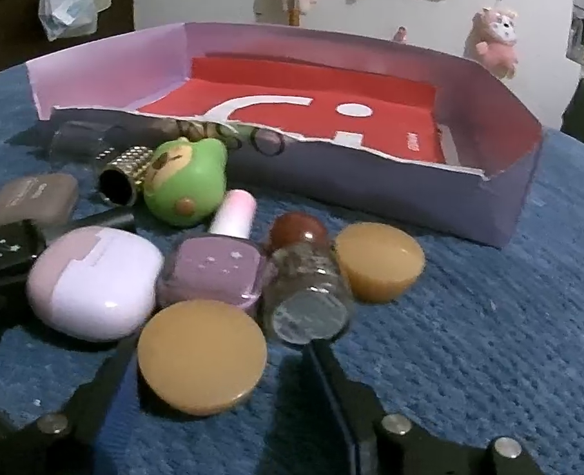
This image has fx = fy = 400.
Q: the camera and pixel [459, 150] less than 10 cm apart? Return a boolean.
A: False
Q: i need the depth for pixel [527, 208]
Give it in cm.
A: ~24.0 cm
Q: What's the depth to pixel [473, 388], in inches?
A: ~4.9 in
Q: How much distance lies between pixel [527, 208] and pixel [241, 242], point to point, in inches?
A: ~8.2 in
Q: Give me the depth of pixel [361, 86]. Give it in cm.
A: ~36.9 cm
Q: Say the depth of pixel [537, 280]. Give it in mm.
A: ~176 mm
